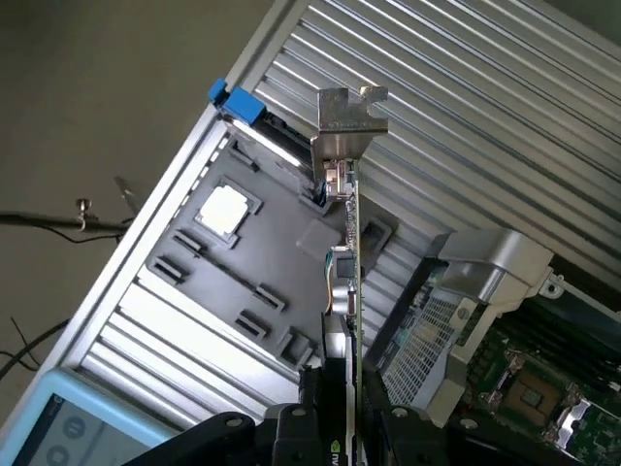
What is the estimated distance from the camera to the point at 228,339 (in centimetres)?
44.1

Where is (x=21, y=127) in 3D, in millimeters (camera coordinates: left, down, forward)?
(985, -376, 1292)

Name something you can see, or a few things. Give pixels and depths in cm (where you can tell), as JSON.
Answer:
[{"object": "parts tray", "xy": [263, 252], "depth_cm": 43.8}, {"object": "gpu", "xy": [355, 291]}]

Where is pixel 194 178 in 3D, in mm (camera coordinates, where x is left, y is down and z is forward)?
(134, -69, 445)

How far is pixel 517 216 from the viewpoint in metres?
0.448

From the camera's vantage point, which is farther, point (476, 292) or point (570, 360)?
point (570, 360)

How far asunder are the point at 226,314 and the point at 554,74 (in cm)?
48.1

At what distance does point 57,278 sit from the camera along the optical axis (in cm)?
127.2

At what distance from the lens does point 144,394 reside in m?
0.435

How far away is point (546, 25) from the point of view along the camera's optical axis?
1.492ft

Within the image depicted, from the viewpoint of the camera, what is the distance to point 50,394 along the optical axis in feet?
1.299

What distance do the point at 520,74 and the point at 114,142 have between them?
4.050 feet

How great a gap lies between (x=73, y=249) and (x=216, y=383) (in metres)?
1.092

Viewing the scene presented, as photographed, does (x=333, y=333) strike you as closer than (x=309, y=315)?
Yes

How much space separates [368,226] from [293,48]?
23.4 cm

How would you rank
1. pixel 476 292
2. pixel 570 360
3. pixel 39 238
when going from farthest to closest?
1. pixel 39 238
2. pixel 570 360
3. pixel 476 292

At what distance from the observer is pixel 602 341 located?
0.414m

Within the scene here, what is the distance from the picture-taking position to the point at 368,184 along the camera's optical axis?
0.448 m
